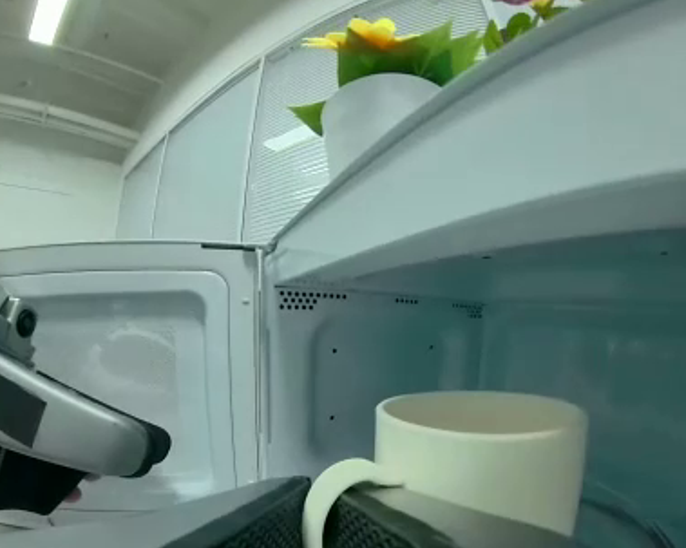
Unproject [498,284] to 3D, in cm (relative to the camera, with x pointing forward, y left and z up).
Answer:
(25.3, -15.1, -0.5)

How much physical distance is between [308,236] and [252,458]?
0.176 m

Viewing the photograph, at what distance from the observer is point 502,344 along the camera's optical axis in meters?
0.291

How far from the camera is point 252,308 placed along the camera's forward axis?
0.644ft

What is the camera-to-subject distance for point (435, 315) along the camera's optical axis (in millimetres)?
286

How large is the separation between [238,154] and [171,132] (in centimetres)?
112.5

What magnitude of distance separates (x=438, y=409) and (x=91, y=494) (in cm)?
27.1

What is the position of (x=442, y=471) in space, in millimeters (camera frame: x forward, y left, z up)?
(72, -34, -62)

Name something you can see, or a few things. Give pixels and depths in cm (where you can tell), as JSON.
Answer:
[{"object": "cream cup", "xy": [484, 453], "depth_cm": 6.8}, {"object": "glass turntable", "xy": [648, 543]}]

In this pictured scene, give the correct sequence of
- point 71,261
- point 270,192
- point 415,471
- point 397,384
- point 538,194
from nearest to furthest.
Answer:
1. point 538,194
2. point 415,471
3. point 71,261
4. point 397,384
5. point 270,192

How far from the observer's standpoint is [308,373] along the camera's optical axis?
8.38 inches

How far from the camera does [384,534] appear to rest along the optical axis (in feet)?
0.173

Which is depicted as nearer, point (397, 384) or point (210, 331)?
point (210, 331)

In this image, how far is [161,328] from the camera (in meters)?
0.177

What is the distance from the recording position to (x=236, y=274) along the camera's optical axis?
0.195 metres

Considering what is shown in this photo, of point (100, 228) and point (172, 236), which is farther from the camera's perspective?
point (100, 228)

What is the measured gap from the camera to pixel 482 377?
300 millimetres

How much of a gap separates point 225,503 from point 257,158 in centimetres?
137.7
